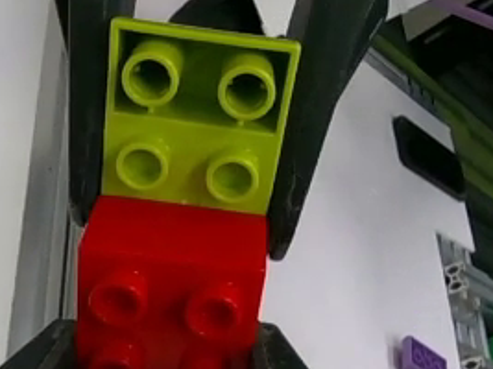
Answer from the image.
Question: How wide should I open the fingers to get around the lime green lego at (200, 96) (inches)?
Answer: 1.2 inches.

